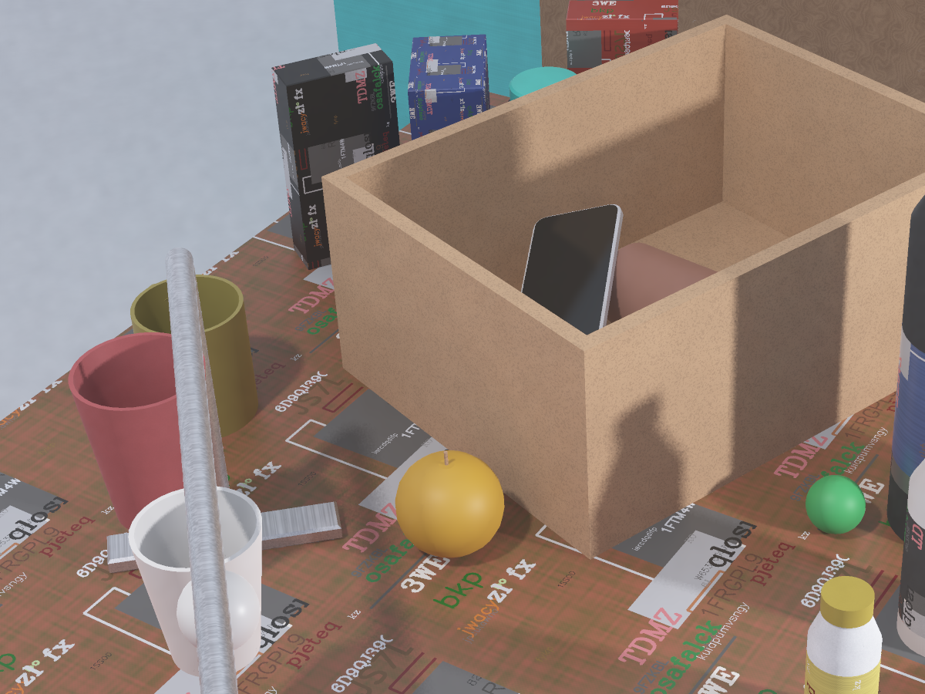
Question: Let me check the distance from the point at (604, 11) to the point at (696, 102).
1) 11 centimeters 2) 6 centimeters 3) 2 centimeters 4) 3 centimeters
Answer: 1)

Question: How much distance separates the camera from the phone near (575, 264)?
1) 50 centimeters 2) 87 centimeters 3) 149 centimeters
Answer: 3)

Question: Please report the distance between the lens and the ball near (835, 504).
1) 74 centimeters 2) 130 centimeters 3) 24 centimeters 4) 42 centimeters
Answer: 2)

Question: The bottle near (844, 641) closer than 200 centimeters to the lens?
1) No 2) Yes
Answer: 2)

